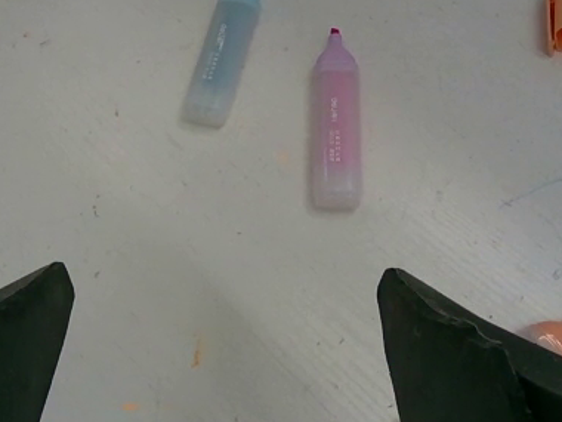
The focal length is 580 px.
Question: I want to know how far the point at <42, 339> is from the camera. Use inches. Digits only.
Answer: 5.0

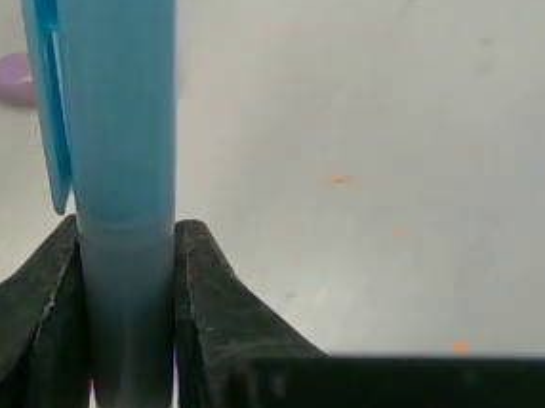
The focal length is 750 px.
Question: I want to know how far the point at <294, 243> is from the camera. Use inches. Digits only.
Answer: 14.2

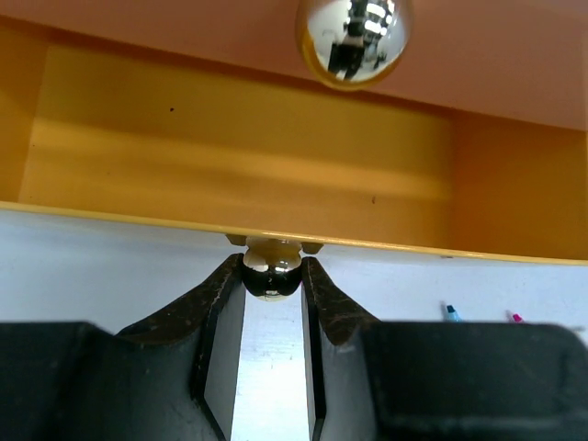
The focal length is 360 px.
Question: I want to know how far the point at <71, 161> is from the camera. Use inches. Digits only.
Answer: 6.1

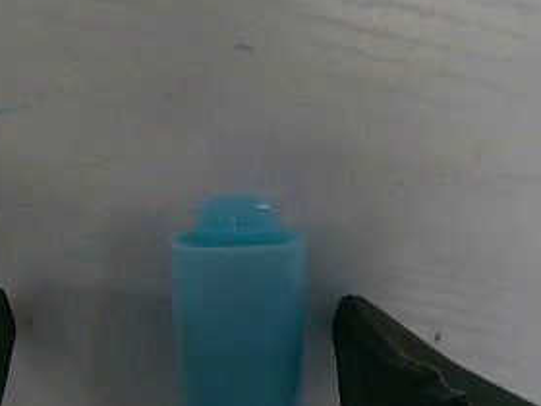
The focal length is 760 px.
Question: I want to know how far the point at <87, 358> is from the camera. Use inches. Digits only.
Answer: 5.9

